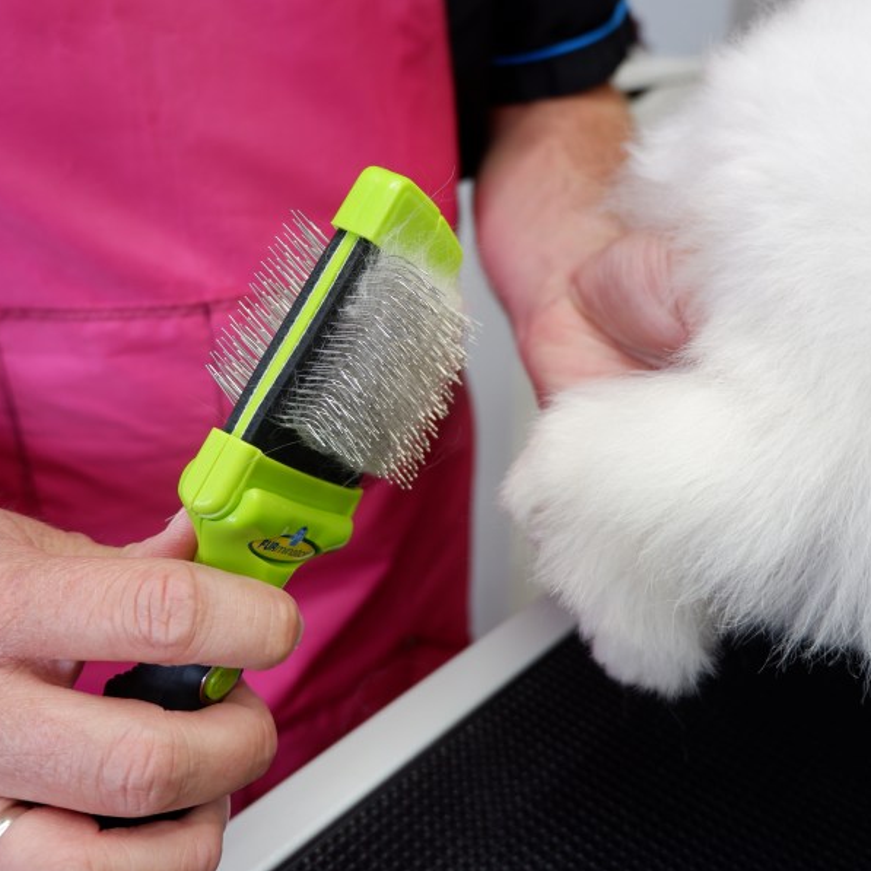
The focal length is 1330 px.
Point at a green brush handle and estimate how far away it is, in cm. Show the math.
Pixel: (245, 544)
Edge pixels: (161, 705), (283, 466)
Size in the image = √((283 − 161)² + (705 − 466)²) = 268 px
Real size ≈ 6.5 cm
Depth = focal length × real size / size in the image = 1330 × 6.5 / 268 = 32.3 cm
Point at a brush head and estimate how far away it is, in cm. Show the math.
Pixel: (349, 356)
Edge pixels: (276, 242), (419, 467)
Size in the image = √((419 − 276)² + (467 − 242)²) = 267 px
Real size ≈ 6.6 cm
Depth = focal length × real size / size in the image = 1330 × 6.6 / 267 = 32.9 cm
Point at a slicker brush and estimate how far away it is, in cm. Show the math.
Pixel: (321, 396)
Edge pixels: (168, 706), (422, 194)
Size in the image = √((422 − 168)² + (706 − 194)²) = 572 px
Real size ≈ 13.8 cm
Depth = focal length × real size / size in the image = 1330 × 13.8 / 572 = 32.1 cm
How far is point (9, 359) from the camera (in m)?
0.477
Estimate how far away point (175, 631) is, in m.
0.303
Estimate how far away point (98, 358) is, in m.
0.482
